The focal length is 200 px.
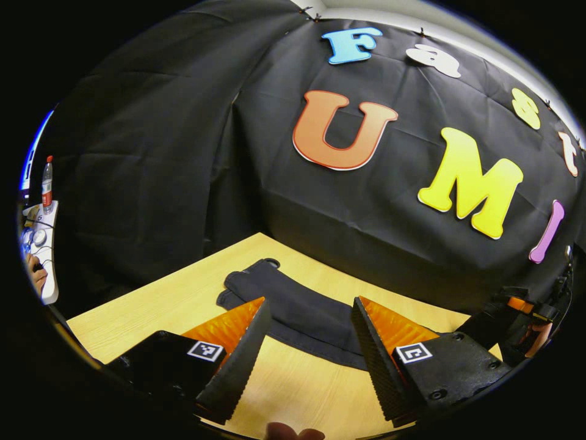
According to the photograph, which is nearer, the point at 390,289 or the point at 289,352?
the point at 289,352

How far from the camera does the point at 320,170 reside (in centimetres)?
56.5

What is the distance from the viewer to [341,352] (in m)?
0.310

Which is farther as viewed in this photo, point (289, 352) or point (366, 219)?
point (366, 219)

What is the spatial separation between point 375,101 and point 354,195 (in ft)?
1.162

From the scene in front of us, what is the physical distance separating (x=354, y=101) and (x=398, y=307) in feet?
2.566

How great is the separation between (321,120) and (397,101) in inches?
10.14

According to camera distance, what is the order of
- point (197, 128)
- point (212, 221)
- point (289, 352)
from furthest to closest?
1. point (212, 221)
2. point (197, 128)
3. point (289, 352)

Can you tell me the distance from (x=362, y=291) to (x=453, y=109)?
755mm

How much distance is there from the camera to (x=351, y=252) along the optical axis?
0.587 m

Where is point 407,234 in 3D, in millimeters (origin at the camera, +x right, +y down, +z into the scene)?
(341, 51, 511)

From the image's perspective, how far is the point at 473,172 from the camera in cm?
37.6

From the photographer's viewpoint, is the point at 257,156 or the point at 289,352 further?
the point at 257,156

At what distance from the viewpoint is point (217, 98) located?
558 millimetres

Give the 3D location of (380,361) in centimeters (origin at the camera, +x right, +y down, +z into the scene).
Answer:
(3.8, 7.6, 6.1)

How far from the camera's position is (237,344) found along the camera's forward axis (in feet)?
0.261

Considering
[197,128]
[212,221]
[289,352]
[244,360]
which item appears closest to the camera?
[244,360]

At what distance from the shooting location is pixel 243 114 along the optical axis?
2.016ft

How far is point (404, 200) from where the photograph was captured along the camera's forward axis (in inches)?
19.32

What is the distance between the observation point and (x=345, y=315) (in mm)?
439

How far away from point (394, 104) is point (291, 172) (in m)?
0.414

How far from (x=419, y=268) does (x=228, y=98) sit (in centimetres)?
98.4

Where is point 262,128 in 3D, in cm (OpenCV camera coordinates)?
(-11.7, -36.2, 61.3)
